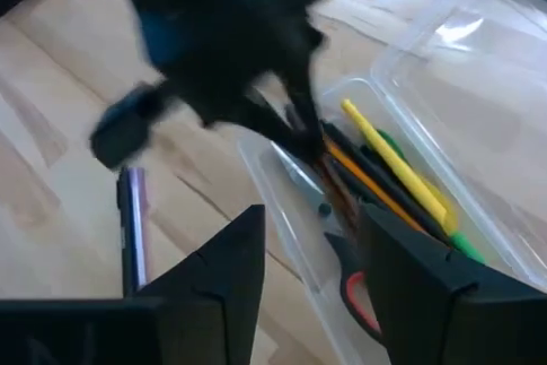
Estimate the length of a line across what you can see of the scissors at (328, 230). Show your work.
Physical size ≈ 14.8 cm
Endpoints: (298, 163), (378, 341)
Size in pixels = √((378 − 298)² + (341 − 163)²) = 195 px
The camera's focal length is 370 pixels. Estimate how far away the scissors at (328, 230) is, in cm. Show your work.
Distance = focal length × physical size / size in pixels = 370 × 14.8 / 195 = 28.1 cm
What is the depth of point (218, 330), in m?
0.053
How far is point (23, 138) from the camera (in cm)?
39.0
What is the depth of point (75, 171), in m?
0.358
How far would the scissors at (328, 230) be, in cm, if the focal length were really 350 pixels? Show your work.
Distance = focal length × physical size / size in pixels = 350 × 14.8 / 195 = 26.6 cm
